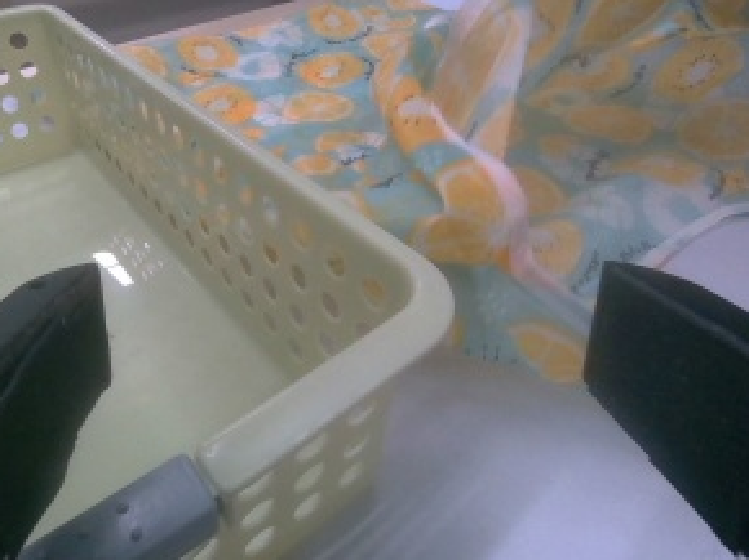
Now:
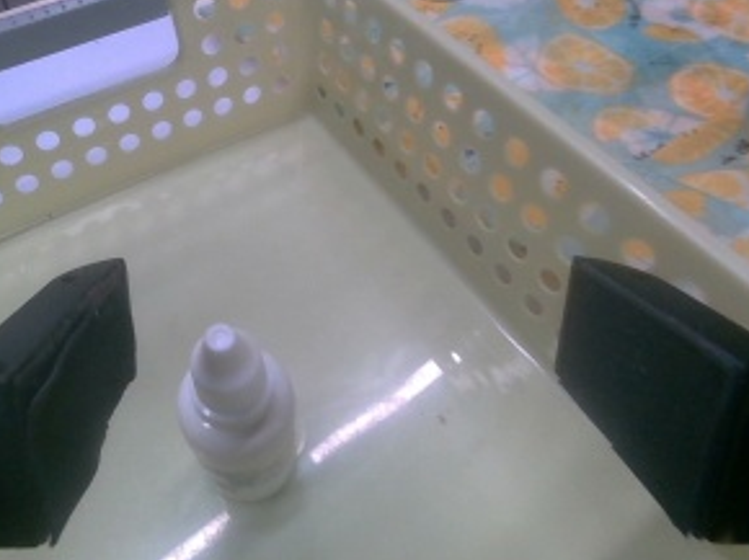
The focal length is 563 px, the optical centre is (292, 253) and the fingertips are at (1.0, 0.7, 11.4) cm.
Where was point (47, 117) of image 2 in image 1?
out of view
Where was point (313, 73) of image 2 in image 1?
[75, 116]
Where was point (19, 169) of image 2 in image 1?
out of view
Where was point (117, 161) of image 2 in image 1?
out of view
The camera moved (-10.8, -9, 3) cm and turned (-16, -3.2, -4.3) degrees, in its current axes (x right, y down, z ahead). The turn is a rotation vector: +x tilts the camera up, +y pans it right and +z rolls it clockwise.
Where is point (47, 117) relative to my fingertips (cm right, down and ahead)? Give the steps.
Same point in image 1: out of view, so can't triangulate
Estimated depth ≈ 21.3 cm
Right of the camera = (x − centre x) × depth ÷ focal length = (47 − 292) × 21.3 ÷ 563 = -9.3 cm
Down from the camera = (y − centre y) × depth ÷ focal length = (117 − 253) × 21.3 ÷ 563 = -5.1 cm
Offset = (right, down, depth) − fingertips = (-9.3, -5.1, 21.3) − (1.0, 0.7, 11.4) = (-10.3, -5.8, 9.9) cm
Between the fingers? no
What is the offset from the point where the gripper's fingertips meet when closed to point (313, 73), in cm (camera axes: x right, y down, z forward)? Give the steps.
Same point in image 1: (75, 116)
Lens distortion: small
With the camera's turn undone = (75, 116) rotated by (16, 3.2, 4.3) degrees = (105, -80)
Parallax in x = 105 − 313 = -208 px
Pixels from centre = 105 − 292 = -187 px
Depth = (focal length × move right − pixels from centre × move ahead) ÷ parallax = (563 × (-10.8) − (-187) × 3) ÷ (-208) = (-6080.4 − (-561)) ÷ (-208) = -5519.4 ÷ (-208) = 26.5 cm
Right of the camera = (x − centre x) × depth ÷ focal length = (313 − 292) × 26.5 ÷ 563 = 1.0 cm
Down from the camera = (y − centre y) × depth ÷ focal length = (73 − 253) × 26.5 ÷ 563 = -8.5 cm
Offset = (right, down, depth) − fingertips = (1.0, -8.5, 26.5) − (1.0, 0.7, 11.4) = (0.0, -9.2, 15.1) cm
Between the fingers? no
